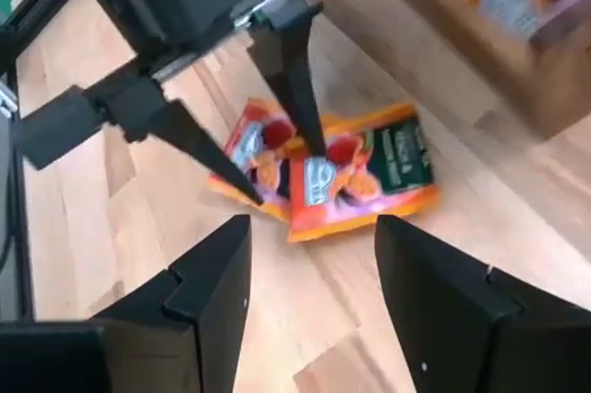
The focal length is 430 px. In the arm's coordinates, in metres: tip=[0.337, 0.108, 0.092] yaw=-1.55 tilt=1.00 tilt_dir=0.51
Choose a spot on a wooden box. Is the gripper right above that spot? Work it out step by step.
Wooden box: at (558, 72)
Going straight down, the gripper lands at: (443, 288)
Error right in the picture ≈ 0.063 m
Error up in the picture ≈ 0.059 m
Picture right, in the arm's axes = (cos(yaw), sin(yaw)) = (cos(-1.55), sin(-1.55)) = (0.021, -1.000)
Picture up, in the arm's axes = (-sin(yaw), cos(yaw)) = (1.000, 0.021)
Move = error right * picture right + error up * picture up = 0.063 * (0.021, -1.000) + 0.059 * (1.000, 0.021) = (0.060, -0.062) m
Target = tip + move = (0.337, 0.108) + (0.060, -0.062) = (0.397, 0.046) m
Distance to move = sqrt(0.060^2 + (-0.062)^2) = 0.086 m
Lined up (within 0.02 m)? 0.086 >= 0.02, so no
